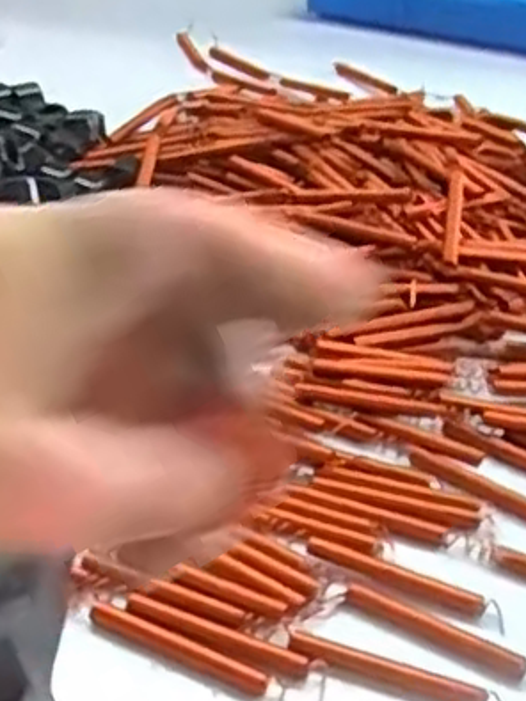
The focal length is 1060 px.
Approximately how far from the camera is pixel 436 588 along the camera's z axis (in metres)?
0.41

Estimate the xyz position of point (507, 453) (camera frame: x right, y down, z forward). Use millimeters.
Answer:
(109, 46, 464)

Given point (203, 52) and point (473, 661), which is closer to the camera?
point (473, 661)

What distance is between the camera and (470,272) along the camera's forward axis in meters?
0.56

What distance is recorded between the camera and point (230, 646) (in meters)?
0.38

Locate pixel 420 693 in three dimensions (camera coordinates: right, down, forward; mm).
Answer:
(55, 120, 367)

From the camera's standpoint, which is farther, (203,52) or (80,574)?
(203,52)

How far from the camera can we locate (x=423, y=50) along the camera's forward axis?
2.953 ft

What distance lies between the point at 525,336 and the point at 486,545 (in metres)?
0.15

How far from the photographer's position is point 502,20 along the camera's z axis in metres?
0.87

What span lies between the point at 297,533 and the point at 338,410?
0.08 meters

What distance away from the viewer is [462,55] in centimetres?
89.7

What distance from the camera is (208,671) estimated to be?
0.37 meters

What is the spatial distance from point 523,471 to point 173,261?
274 millimetres

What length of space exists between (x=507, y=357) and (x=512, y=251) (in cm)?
8.7

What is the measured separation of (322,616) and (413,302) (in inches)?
7.80

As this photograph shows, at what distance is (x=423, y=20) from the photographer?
895 millimetres

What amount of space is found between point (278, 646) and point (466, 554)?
9.0cm

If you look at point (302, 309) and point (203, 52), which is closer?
point (302, 309)

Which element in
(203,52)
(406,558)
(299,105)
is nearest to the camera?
(406,558)

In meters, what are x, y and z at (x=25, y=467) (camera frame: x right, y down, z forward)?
(-0.045, 0.023, 0.210)

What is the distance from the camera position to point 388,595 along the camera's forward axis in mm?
401

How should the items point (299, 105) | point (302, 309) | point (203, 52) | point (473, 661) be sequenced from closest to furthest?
point (302, 309), point (473, 661), point (299, 105), point (203, 52)
